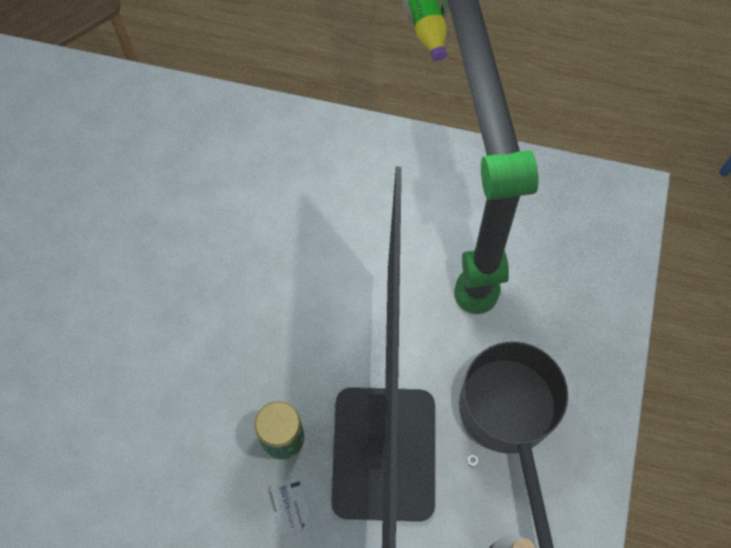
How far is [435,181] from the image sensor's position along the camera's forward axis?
1.703 meters

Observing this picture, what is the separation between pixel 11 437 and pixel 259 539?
1.498 feet

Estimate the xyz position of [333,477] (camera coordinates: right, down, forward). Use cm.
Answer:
(-5.2, 33.5, 148.2)

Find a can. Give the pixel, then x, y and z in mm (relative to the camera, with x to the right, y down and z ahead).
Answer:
(280, 429), at (-134, 244, 1410)

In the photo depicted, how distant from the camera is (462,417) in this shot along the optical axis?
1512 mm

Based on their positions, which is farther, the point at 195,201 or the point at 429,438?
the point at 195,201

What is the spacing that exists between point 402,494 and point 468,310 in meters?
0.342

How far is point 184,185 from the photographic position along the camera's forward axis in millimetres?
1695

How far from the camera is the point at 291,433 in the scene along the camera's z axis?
1.408 meters

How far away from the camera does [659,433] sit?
2.365 metres

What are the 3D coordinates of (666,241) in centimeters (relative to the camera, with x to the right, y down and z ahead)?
(86.3, -9.3, 257.5)

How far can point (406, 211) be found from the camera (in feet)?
5.506

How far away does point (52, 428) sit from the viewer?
1.519 metres

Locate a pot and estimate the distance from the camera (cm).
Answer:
(515, 410), 153.2 cm

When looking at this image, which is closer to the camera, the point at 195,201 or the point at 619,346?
the point at 619,346

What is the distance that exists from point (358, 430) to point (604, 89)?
1.684 metres

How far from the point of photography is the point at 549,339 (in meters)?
1.585

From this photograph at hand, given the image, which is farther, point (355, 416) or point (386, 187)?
point (386, 187)

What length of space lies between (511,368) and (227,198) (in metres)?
0.609
